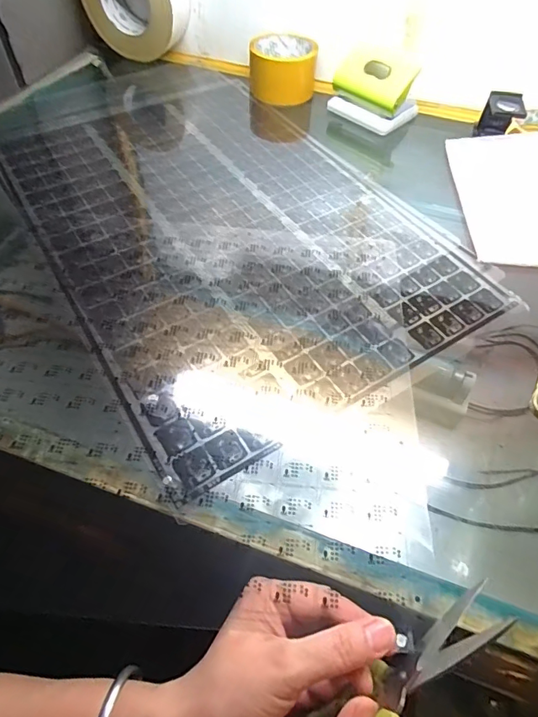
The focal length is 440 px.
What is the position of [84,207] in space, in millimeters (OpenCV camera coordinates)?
(-198, -162, 476)

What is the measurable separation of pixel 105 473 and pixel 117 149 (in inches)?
16.54

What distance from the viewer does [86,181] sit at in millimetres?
508

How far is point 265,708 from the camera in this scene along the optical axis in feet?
0.704

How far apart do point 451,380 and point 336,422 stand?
0.727 feet

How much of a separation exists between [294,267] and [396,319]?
109mm

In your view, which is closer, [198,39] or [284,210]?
[284,210]

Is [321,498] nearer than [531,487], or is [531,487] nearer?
[321,498]

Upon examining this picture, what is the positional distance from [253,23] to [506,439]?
69.8 centimetres

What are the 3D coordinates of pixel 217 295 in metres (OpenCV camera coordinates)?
(-0.046, -0.057, 0.402)

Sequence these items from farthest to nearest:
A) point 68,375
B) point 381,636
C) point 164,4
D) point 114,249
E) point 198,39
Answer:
point 198,39, point 164,4, point 114,249, point 68,375, point 381,636

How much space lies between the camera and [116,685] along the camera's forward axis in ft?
0.799

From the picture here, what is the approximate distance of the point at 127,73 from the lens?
2.421 feet

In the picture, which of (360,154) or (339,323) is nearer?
(339,323)

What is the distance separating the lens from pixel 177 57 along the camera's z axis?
709 mm

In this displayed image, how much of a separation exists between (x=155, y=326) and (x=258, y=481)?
0.163 metres

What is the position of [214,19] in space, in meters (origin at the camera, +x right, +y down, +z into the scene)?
(-0.083, -0.509, 0.664)

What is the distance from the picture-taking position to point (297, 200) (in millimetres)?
492

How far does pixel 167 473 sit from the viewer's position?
0.998ft

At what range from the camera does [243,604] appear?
258 mm

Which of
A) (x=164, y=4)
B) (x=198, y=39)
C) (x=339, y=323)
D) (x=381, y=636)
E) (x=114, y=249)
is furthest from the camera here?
(x=198, y=39)

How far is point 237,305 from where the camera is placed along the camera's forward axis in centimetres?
39.6

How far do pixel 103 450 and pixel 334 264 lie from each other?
268 mm
